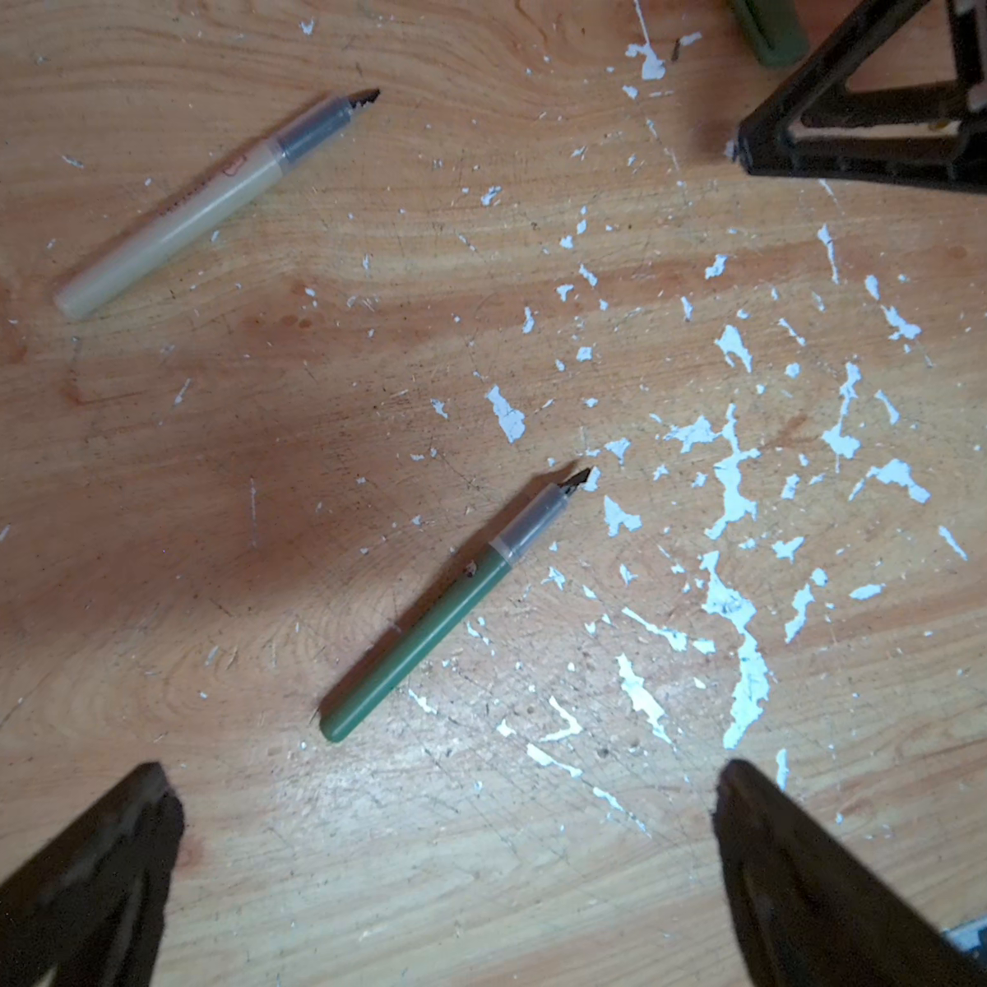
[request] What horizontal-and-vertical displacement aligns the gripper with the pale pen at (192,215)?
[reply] 0.076 m to the left; 0.078 m up
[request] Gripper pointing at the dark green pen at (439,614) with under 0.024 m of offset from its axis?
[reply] no
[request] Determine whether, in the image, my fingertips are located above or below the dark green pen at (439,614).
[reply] below
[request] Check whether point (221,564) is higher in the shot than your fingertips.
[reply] yes
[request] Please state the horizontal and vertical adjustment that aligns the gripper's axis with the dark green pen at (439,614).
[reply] 0.002 m to the right; 0.035 m down
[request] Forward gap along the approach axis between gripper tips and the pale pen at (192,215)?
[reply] ~0.127 m
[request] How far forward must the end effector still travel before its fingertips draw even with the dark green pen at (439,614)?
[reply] ~0.085 m
